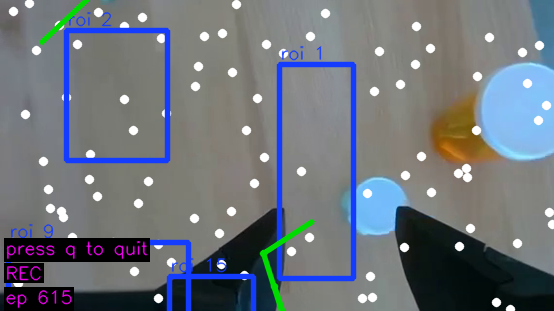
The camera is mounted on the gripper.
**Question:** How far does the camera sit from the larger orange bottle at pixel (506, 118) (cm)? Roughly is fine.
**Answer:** 14

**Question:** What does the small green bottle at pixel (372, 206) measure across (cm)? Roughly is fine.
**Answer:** 3

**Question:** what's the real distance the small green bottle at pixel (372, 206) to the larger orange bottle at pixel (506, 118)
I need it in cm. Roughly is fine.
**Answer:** 7

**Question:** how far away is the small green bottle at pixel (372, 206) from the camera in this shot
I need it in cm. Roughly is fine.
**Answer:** 14

